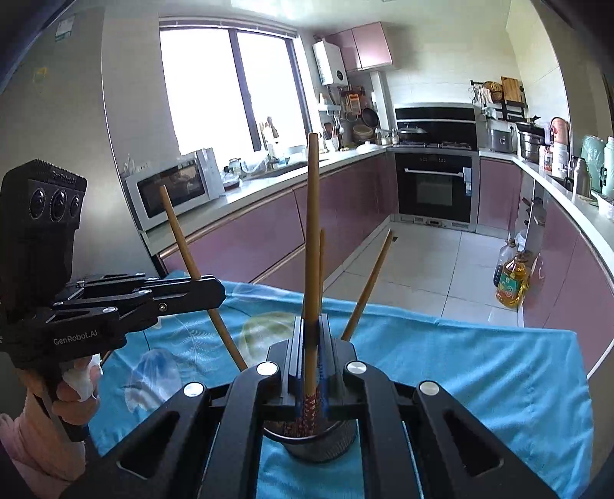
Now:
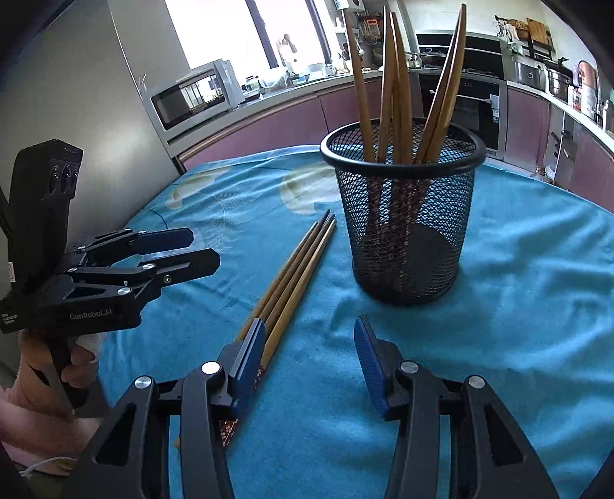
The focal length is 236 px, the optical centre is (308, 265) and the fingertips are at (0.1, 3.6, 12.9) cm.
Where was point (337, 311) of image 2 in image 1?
[268, 461]
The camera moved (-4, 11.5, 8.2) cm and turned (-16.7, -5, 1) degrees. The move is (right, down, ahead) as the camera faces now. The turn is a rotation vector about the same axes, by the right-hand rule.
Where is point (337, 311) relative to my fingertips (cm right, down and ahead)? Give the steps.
Same point in image 1: (268, 461)
Lens distortion: too large to triangulate
Depth: about 15.8 cm
Right of the camera = (x - centre x) * depth / focal length = (337 - 308) * 15.8 / 236 = 1.9 cm
Down from the camera = (y - centre y) * depth / focal length = (311 - 265) * 15.8 / 236 = 3.1 cm
From the fingertips = (right, down, depth) - fingertips = (1.9, 3.1, 15.8) - (0.1, 3.6, 12.9) = (1.8, -0.5, 2.9) cm
Between the fingers? no
